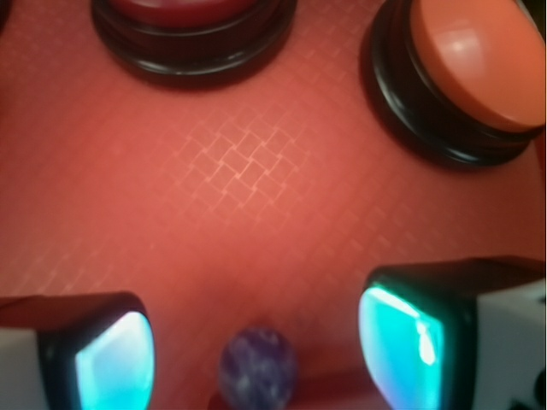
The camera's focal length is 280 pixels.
Could you check if the ball at (257,367) is closer to the camera than 15 cm?
yes

What's the z-distance of the spot at pixel (527,98) from the camera (cm)?
9 cm

The spot at pixel (255,91) is how far from the camera (cm)?
12 cm

